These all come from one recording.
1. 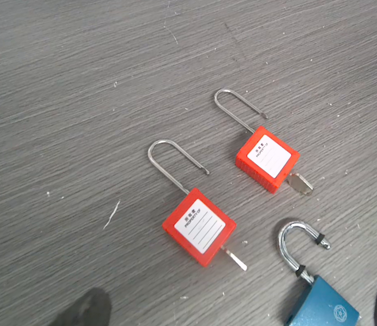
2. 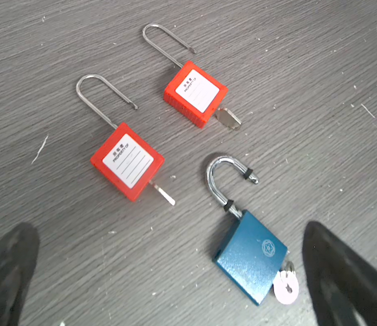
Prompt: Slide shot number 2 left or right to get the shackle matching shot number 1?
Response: Right.

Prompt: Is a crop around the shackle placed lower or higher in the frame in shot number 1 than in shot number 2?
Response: Lower.

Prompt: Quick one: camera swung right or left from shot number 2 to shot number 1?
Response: Left.

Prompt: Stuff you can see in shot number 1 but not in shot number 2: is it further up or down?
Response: Up.

